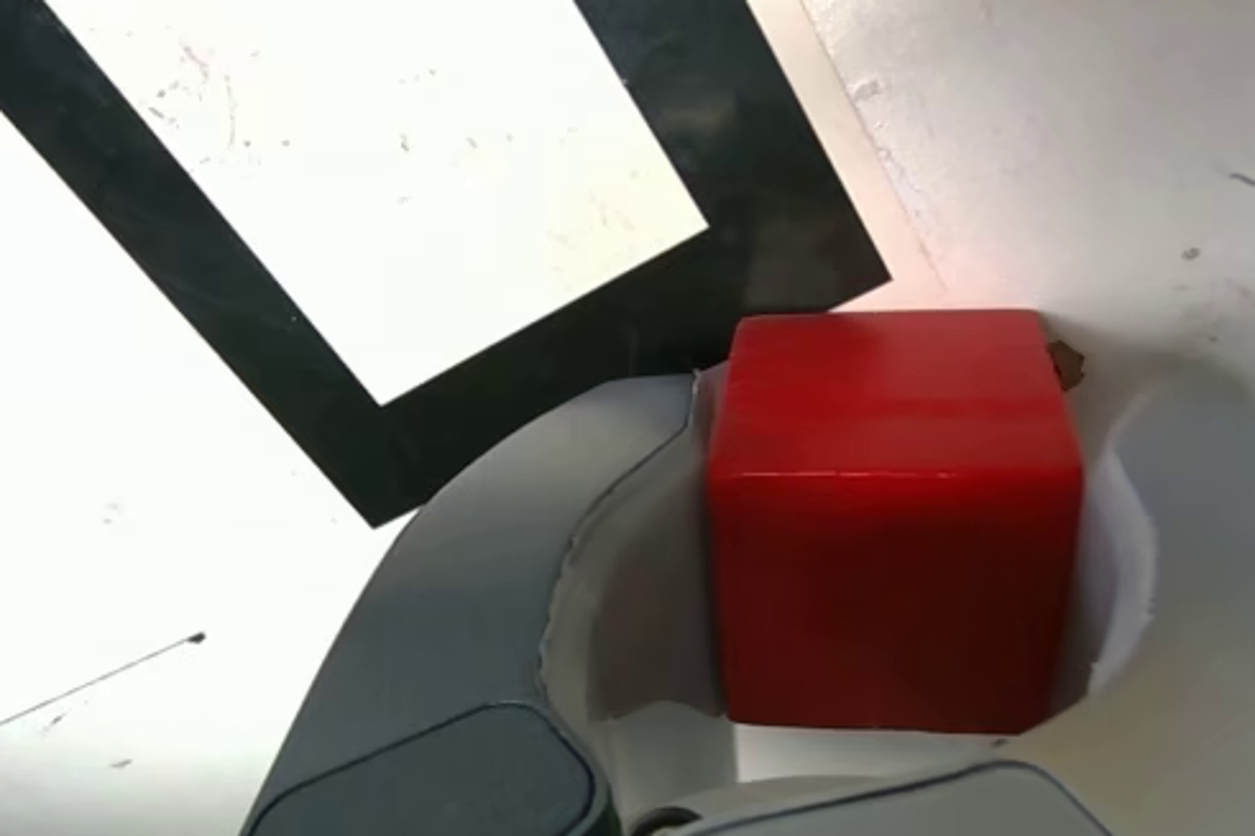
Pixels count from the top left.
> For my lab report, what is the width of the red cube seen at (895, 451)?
3.7 centimetres
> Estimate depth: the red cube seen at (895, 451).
10.5 centimetres
